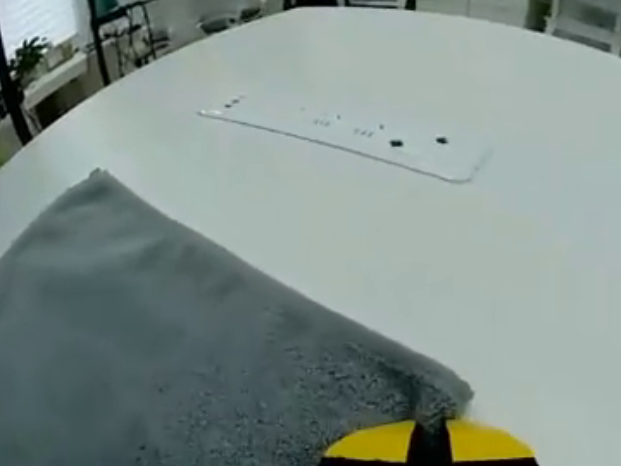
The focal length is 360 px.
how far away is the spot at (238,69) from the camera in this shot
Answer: 484 mm
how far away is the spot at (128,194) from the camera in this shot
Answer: 263 mm
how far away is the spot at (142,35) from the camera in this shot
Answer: 2013 mm
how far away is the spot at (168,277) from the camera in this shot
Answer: 186 mm
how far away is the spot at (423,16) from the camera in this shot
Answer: 657 mm
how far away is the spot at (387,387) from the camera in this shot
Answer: 119 mm
